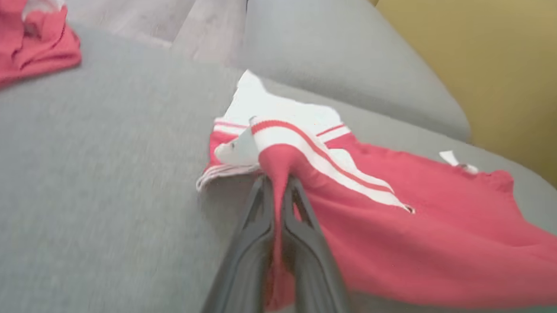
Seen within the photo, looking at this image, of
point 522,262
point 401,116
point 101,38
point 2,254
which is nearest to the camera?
point 2,254

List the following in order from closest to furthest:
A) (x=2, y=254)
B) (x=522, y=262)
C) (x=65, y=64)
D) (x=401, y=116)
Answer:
(x=2, y=254) < (x=522, y=262) < (x=65, y=64) < (x=401, y=116)

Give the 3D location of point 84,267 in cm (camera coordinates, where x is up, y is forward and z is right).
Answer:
(-6.6, 16.7, -11.5)

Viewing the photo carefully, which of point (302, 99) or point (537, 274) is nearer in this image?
point (537, 274)

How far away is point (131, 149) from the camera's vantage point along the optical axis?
234mm

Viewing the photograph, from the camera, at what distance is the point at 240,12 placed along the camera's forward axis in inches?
64.37

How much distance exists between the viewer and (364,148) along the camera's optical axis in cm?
34.8

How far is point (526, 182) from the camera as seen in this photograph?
0.520m

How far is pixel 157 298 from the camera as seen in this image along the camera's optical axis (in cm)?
17.0

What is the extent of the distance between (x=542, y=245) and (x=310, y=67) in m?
0.462

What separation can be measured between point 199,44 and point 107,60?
96.7 centimetres

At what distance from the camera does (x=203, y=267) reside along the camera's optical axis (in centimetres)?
19.1

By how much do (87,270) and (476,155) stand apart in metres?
0.582

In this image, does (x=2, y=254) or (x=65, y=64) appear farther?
(x=65, y=64)

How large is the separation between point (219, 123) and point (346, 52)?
493 mm

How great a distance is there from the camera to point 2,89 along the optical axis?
23.3cm

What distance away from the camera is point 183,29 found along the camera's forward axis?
1.240 metres

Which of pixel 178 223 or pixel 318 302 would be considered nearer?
pixel 318 302

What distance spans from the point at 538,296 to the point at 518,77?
27.60 inches

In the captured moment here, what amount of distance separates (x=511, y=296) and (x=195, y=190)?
0.247 metres

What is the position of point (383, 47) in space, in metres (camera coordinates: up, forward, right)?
(0.305, 0.807, 0.292)

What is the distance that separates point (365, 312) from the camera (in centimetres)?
21.1

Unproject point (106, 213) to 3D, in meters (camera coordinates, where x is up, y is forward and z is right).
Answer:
(-0.039, 0.192, -0.115)
